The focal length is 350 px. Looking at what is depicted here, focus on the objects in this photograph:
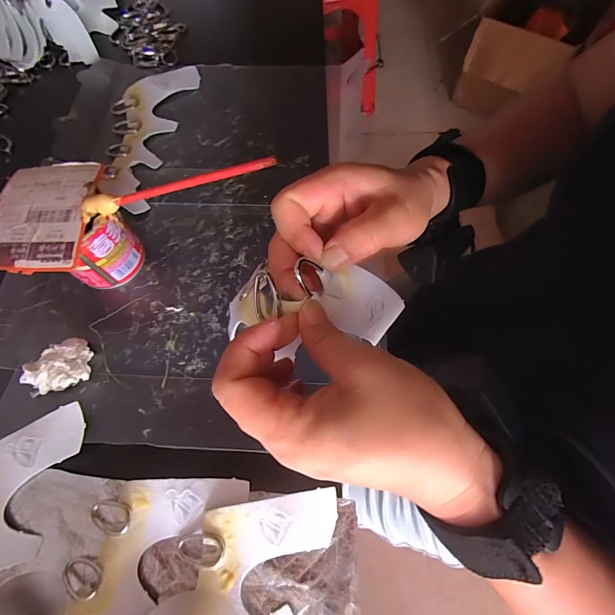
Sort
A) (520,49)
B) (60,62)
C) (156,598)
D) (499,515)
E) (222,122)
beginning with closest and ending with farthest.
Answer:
(499,515)
(156,598)
(222,122)
(60,62)
(520,49)

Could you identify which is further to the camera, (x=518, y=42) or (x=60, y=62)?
(x=518, y=42)

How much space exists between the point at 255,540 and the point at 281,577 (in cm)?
3.1

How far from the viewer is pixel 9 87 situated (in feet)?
1.434

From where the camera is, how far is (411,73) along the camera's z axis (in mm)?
1463

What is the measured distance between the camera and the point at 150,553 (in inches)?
9.77

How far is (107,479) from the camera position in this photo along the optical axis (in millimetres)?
267

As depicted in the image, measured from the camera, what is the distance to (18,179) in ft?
0.945

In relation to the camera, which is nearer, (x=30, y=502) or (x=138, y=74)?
(x=30, y=502)

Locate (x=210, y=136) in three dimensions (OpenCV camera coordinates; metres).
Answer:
(-0.108, -0.189, 0.392)

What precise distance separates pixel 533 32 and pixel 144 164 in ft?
4.778

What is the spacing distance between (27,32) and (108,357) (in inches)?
17.07

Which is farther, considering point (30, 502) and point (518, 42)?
point (518, 42)

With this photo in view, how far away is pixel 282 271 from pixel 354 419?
0.091 m

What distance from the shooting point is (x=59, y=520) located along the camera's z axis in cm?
25.9

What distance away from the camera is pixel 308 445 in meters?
0.139

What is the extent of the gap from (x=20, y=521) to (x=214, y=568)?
0.491 feet

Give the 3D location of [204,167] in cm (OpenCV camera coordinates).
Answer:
(-11.1, -15.0, 37.9)

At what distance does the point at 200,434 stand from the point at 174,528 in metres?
0.065

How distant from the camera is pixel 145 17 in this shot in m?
0.466

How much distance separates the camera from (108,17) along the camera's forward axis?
46.6 centimetres

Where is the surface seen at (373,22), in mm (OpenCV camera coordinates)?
(241, -1036, 1283)

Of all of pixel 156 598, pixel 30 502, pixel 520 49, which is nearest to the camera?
pixel 156 598
